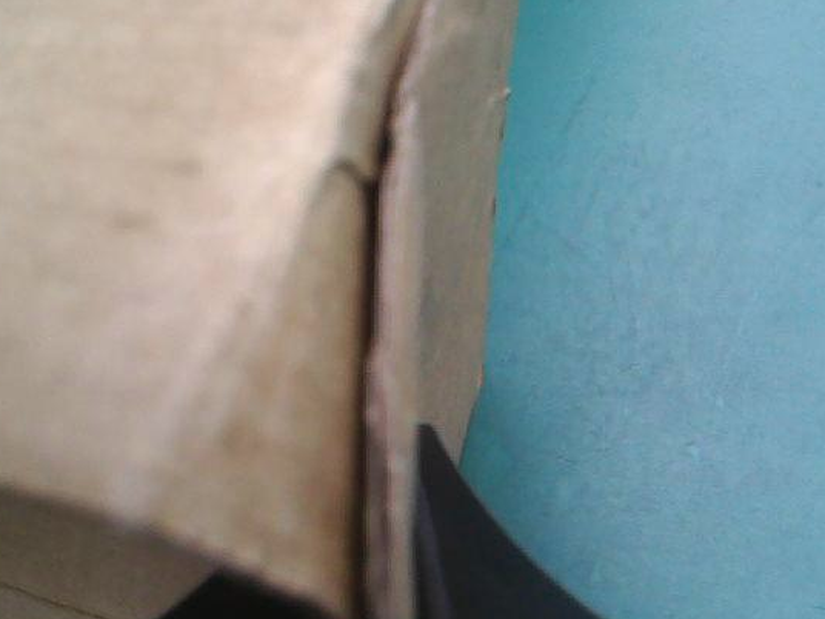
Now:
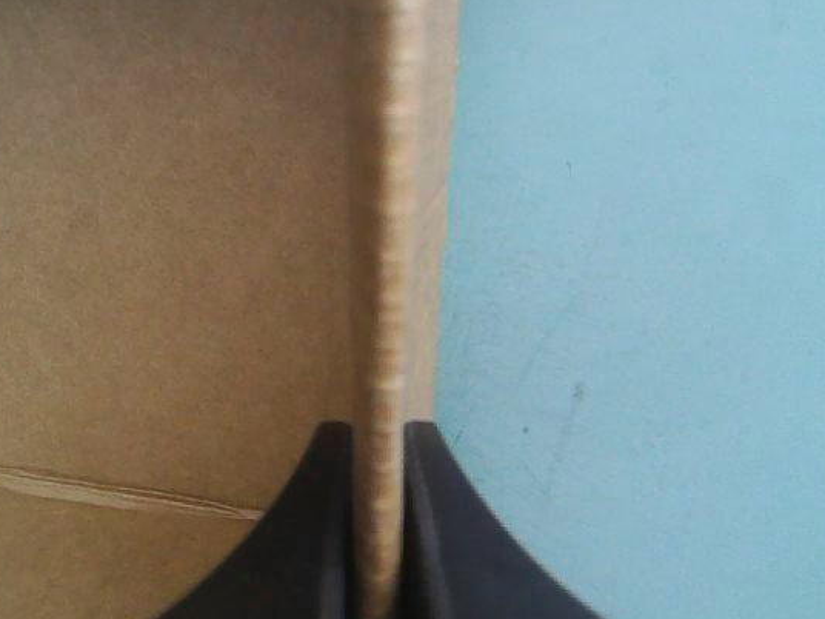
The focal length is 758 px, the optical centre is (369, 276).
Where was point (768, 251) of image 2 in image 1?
out of view
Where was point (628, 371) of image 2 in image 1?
out of view
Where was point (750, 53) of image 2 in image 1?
out of view
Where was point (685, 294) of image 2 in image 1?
out of view
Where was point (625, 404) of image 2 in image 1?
out of view
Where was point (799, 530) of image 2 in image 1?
out of view
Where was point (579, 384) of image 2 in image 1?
out of view
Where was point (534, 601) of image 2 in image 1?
on the gripper
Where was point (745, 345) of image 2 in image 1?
out of view
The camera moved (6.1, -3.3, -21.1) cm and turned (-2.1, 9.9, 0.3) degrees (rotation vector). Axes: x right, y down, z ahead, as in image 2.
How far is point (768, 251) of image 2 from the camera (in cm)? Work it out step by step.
In image 1: out of view, so can't triangulate
Estimated depth ≈ 44.9 cm
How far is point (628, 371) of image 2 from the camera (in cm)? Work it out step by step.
In image 1: out of view, so can't triangulate
Estimated depth ≈ 42.7 cm
